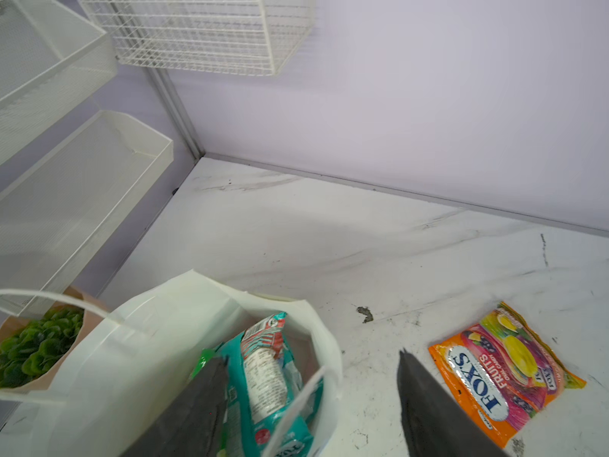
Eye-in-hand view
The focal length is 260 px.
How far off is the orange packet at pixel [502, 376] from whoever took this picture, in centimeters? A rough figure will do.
37
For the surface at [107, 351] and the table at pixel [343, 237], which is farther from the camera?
table at pixel [343, 237]
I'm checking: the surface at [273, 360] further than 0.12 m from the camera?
yes
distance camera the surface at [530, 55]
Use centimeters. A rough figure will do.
35
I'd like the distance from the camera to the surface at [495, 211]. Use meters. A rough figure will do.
0.55
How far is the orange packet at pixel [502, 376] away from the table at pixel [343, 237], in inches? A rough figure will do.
13
